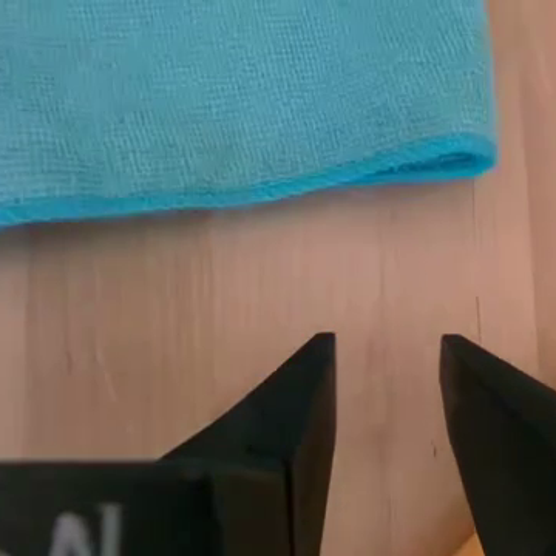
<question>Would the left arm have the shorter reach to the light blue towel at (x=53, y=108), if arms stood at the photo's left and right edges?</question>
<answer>yes</answer>
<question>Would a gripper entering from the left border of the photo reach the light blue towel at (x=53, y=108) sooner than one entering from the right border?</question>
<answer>yes</answer>
